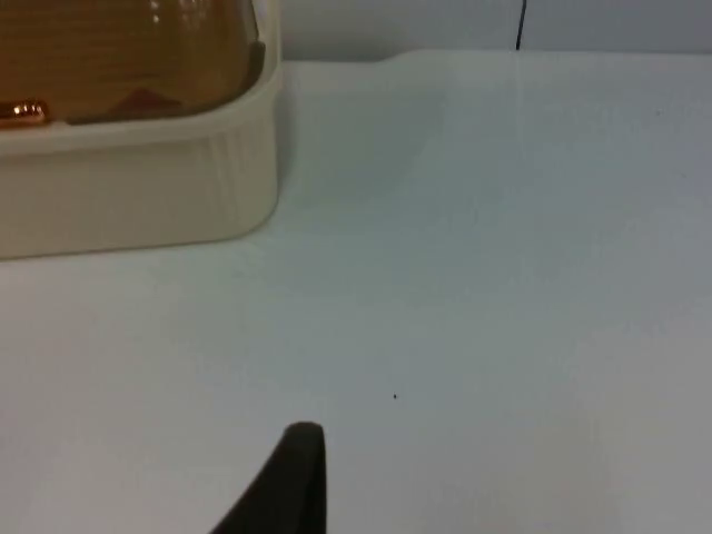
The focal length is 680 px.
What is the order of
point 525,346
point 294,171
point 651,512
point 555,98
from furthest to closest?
point 555,98, point 294,171, point 525,346, point 651,512

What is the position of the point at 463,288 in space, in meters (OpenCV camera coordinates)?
(0.085, 0.002, 0.528)

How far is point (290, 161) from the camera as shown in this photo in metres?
0.641

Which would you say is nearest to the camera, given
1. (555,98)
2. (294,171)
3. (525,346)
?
(525,346)

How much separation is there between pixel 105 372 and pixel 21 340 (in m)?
0.075

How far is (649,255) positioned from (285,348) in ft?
0.976

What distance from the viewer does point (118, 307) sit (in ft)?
1.735

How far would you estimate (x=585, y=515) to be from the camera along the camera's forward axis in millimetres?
409

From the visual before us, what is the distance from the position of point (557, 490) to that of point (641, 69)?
0.496 m

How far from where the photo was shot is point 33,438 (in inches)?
18.02

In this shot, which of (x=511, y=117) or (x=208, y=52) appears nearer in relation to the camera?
(x=208, y=52)

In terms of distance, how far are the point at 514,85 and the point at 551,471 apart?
0.433 metres

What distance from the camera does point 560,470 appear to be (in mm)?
429

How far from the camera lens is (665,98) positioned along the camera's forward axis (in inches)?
26.98

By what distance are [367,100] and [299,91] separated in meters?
0.074

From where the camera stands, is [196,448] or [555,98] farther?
[555,98]

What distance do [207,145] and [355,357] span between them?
0.593 feet

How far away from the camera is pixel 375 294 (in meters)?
0.528

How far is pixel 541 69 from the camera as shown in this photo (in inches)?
28.63

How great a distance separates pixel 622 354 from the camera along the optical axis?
483 millimetres

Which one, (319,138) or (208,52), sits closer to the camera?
(208,52)

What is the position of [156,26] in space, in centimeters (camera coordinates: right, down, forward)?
(-13.4, -17.7, 46.3)

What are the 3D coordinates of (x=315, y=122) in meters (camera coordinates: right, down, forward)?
(-0.040, -0.164, 0.680)
